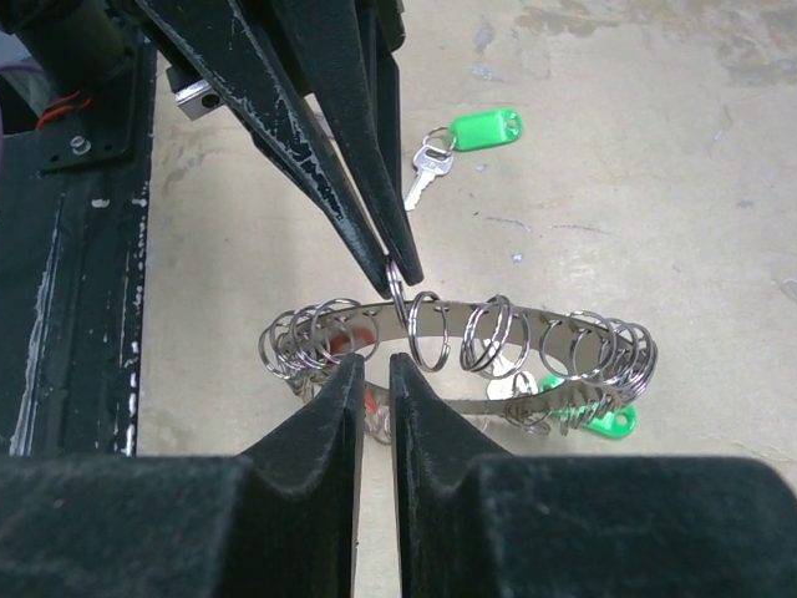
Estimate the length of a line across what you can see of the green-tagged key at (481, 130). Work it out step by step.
Physical size: about 4.7 cm
Edge pixels: (452, 136), (522, 122)
Size in the image = sqrt((522 - 452)^2 + (136 - 122)^2) = 71 px
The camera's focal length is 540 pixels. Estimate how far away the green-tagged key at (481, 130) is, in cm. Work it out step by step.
Distance = focal length * physical size / size in the image = 540 * 4.7 / 71 = 35.7 cm
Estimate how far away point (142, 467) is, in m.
0.034
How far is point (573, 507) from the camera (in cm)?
3.2
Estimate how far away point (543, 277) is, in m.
0.309
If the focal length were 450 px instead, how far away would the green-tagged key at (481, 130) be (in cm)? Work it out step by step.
Distance = focal length * physical size / size in the image = 450 * 4.7 / 71 = 29.8 cm
